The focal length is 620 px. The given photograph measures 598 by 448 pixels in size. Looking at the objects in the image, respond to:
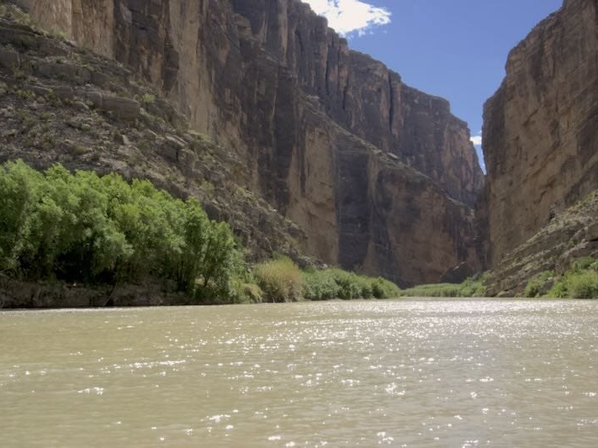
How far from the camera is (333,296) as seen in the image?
171 ft

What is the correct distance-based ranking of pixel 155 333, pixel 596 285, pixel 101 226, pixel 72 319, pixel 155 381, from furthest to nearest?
pixel 596 285, pixel 101 226, pixel 72 319, pixel 155 333, pixel 155 381

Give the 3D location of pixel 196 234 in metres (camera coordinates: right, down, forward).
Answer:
(-5.44, 0.54, 33.18)

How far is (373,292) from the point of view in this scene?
2500 inches

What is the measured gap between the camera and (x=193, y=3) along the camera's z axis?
230 feet

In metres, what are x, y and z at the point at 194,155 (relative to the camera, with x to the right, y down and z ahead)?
(-7.64, -4.99, 45.86)

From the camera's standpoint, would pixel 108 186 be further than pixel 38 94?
No

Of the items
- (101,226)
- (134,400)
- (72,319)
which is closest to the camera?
(134,400)

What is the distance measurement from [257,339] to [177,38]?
58.8 metres

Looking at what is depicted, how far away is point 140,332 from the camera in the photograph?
1327 cm

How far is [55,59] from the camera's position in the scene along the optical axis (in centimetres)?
3996

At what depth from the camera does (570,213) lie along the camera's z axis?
194 ft

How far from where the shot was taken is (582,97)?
71.0 m

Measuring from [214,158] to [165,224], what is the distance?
2378cm

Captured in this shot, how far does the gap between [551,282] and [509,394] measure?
47065 mm

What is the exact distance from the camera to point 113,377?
23.6 ft

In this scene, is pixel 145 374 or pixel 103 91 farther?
pixel 103 91

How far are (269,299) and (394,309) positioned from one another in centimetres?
1467

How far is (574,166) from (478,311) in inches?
2100

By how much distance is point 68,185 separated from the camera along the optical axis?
87.5 feet

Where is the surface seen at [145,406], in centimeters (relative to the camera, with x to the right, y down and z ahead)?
(-138, 164, 564)

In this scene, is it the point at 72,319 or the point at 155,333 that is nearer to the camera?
the point at 155,333

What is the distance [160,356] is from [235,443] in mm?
4867
